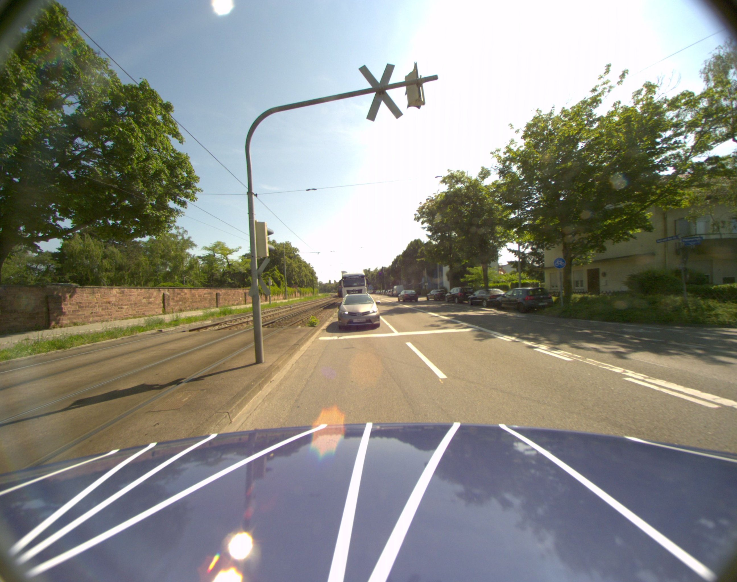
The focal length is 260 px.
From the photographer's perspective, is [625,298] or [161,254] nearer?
[625,298]

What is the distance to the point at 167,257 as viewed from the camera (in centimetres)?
4213

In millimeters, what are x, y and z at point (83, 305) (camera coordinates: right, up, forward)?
(-14982, -598, 13533)

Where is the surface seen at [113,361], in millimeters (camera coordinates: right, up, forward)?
(-6594, -1742, 6641)

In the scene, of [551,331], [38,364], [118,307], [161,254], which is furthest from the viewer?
[161,254]

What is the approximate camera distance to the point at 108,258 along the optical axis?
1770 inches

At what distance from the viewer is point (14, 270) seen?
145 feet

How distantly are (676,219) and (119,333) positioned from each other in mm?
31048

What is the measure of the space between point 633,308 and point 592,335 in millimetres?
5471

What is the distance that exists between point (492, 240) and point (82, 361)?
2668 cm

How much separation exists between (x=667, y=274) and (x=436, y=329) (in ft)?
47.5

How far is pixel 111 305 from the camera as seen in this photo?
15118 mm

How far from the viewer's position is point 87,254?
137 ft

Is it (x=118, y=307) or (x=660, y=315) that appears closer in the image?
(x=660, y=315)

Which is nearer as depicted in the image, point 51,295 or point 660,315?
point 660,315

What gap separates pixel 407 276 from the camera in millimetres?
73132

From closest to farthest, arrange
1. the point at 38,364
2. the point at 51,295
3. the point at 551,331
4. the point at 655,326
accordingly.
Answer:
1. the point at 38,364
2. the point at 551,331
3. the point at 655,326
4. the point at 51,295

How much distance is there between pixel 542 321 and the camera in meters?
11.9

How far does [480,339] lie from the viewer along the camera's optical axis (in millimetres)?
8037

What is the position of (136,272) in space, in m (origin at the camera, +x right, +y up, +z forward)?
(-39.90, 3.65, 44.13)

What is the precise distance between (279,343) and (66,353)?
19.8ft

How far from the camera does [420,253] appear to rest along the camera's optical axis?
60661 mm

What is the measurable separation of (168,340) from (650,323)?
18.4m
